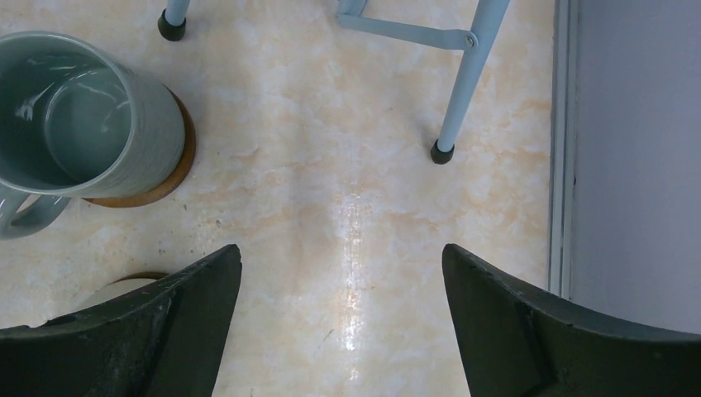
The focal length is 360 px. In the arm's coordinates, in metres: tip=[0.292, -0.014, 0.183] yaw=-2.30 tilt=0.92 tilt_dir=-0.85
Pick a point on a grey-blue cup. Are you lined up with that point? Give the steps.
Grey-blue cup: at (93, 127)
Where the gripper would land if lowered vertically: (313, 232)
Error right in the image ~ -0.172 m
Error up in the image ~ 0.082 m
Image right, in the arm's axes = (cos(yaw), sin(yaw)) = (cos(-2.30), sin(-2.30)) = (-0.666, -0.746)
Image up, in the arm's axes = (-sin(yaw), cos(yaw)) = (0.746, -0.666)
Move = error right * image right + error up * image up = -0.172 * (-0.666, -0.746) + 0.082 * (0.746, -0.666) = (0.176, 0.074) m
Target = tip + move = (0.292, -0.014) + (0.176, 0.074) = (0.468, 0.060) m
Distance to move = sqrt(0.176**2 + 0.074**2) = 0.191 m
Lined up (within 0.02 m)? 0.191 >= 0.02, so no
